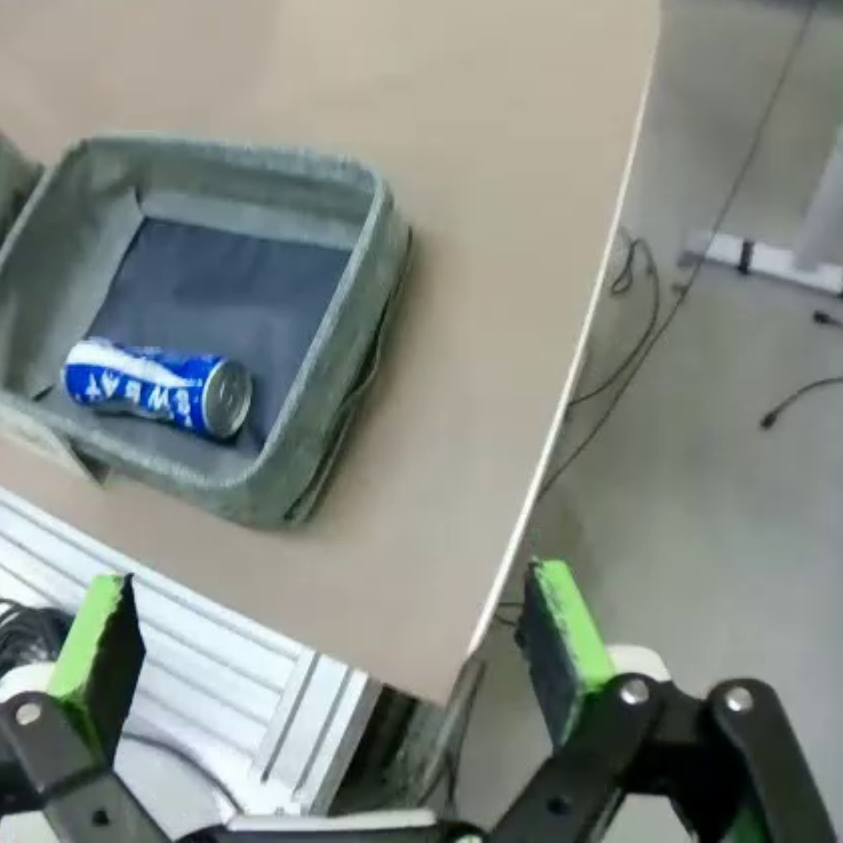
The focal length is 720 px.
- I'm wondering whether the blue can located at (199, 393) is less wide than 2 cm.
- No.
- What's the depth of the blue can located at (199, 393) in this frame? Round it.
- 44 cm.
